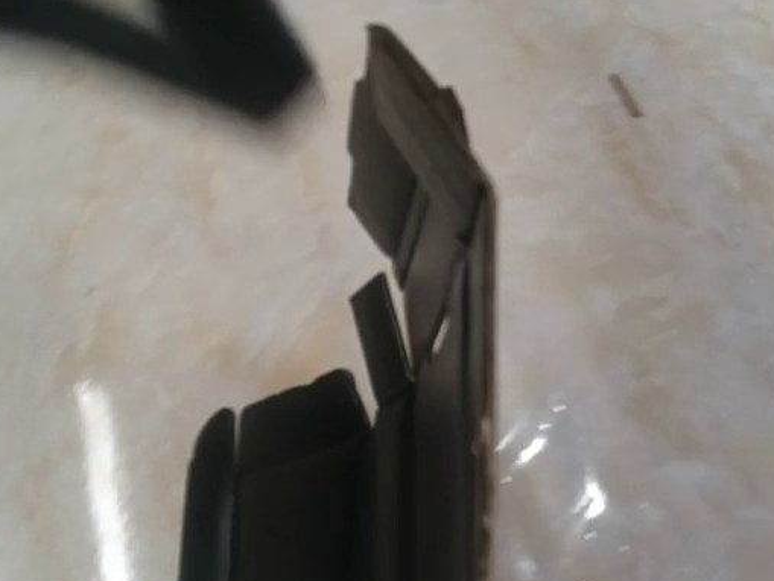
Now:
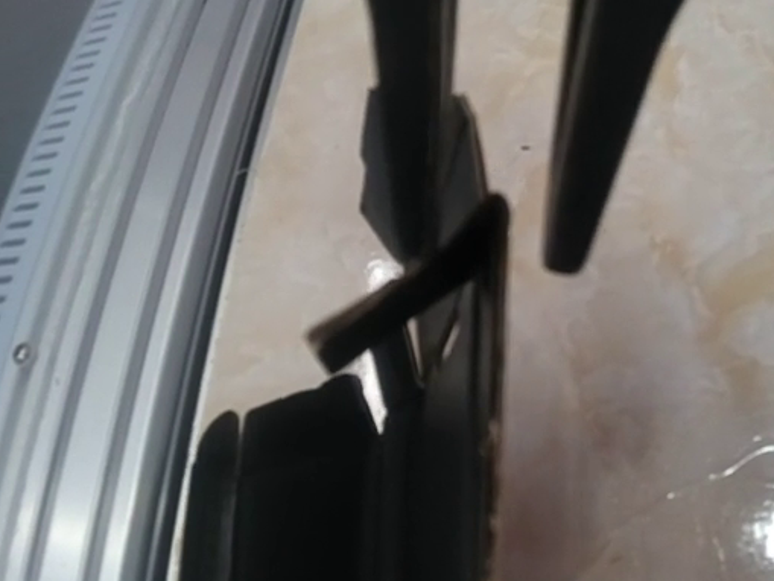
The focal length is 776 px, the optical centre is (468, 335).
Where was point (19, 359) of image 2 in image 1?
out of view
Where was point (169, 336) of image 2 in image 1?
out of view
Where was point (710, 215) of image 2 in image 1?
[255, 313]
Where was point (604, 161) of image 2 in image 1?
moved
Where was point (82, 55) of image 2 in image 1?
out of view
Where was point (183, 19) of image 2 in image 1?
out of view
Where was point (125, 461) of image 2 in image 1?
out of view
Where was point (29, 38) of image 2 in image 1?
out of view
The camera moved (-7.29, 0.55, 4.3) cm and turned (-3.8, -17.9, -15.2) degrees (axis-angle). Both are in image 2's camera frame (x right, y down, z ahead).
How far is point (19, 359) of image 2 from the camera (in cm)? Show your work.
Same point in image 1: out of view, so can't triangulate
Depth ~ 32.1 cm
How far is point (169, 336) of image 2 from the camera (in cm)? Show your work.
Same point in image 1: out of view, so can't triangulate
Depth ~ 31.7 cm
